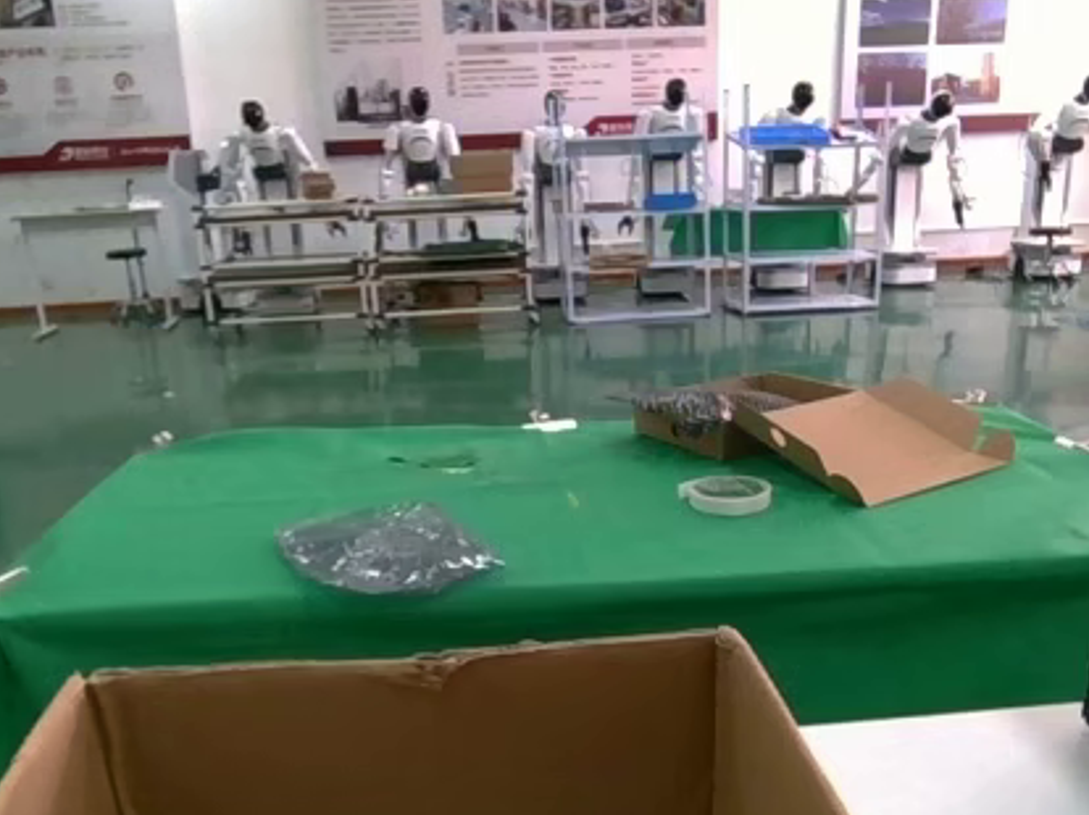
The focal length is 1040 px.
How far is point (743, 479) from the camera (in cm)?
109.7
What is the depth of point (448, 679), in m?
0.379
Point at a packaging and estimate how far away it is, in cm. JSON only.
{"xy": [895, 440], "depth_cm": 116.9}
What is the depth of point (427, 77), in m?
6.736
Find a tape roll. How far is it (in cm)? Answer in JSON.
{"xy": [724, 498], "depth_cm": 105.3}
